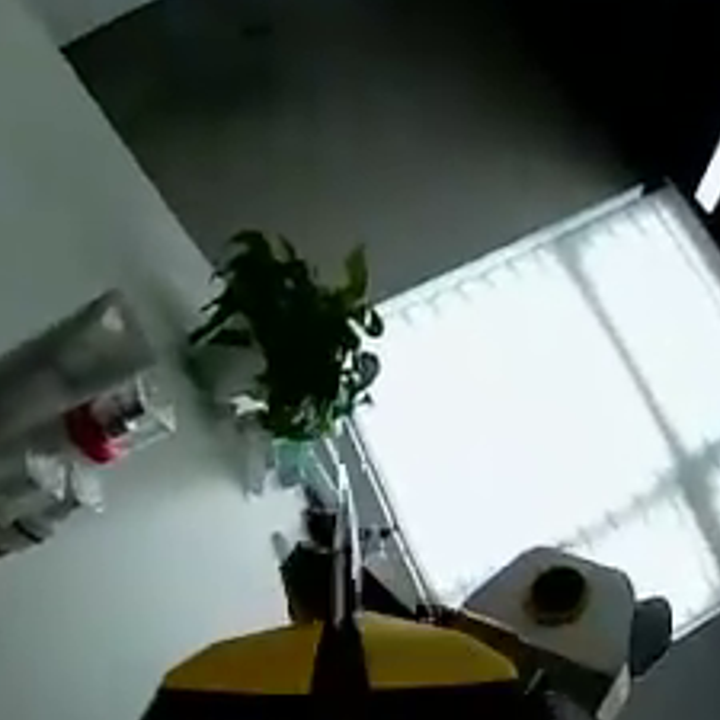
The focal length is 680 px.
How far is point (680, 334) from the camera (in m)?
2.599
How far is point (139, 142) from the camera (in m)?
3.321
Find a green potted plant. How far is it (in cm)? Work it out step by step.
Pixel: (289, 328)
Edges: (272, 436), (301, 256)
Size in pixels = √((301 − 272)² + (436 − 256)²) = 182 px
Physical size ≈ 33.5 cm
Depth = focal length × physical size / size in pixels = 680 × 33.5 / 182 = 125.2 cm
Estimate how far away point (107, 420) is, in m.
0.338
